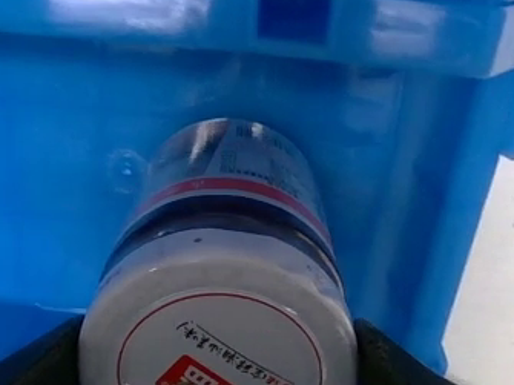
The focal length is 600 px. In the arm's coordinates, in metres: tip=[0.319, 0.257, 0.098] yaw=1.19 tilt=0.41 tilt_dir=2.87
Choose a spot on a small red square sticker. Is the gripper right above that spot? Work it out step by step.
Small red square sticker: at (189, 382)
Spot straight below the gripper: (220, 332)
Error right in the image ≈ -0.004 m
Error up in the image ≈ 0.002 m
Image right, in the arm's axes = (cos(yaw), sin(yaw)) = (cos(1.19), sin(1.19)) = (0.372, 0.928)
Image up, in the arm's axes = (-sin(yaw), cos(yaw)) = (-0.928, 0.372)
Move = error right * image right + error up * image up = -0.004 * (0.372, 0.928) + 0.002 * (-0.928, 0.372) = (-0.003, -0.003) m
Target = tip + move = (0.319, 0.257) + (-0.003, -0.003) = (0.316, 0.254) m
Distance to move = sqrt((-0.003)^2 + (-0.003)^2) = 0.004 m
Lined up (within 0.02 m)? 0.004 < 0.02, so yes
